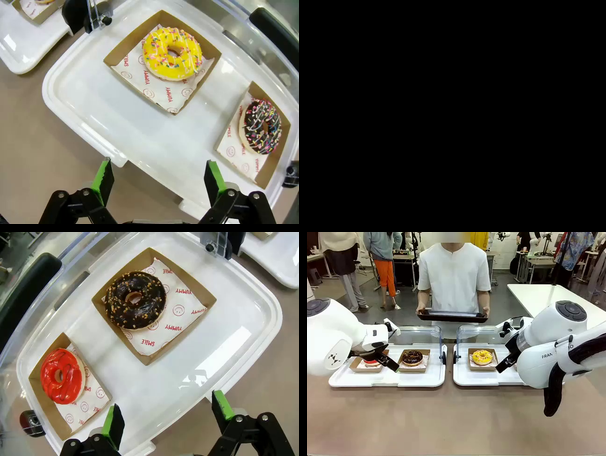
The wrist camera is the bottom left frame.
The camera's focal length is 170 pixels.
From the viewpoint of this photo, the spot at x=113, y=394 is 253 mm away.
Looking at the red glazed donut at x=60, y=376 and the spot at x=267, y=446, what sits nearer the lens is the spot at x=267, y=446.
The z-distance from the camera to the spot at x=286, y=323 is 209 mm.
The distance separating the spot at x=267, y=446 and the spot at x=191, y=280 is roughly 223 mm.
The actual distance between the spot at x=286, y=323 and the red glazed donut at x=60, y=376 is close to 385 mm.
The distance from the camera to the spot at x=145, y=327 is 251 mm.
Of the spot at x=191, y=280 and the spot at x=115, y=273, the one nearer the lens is the spot at x=191, y=280.
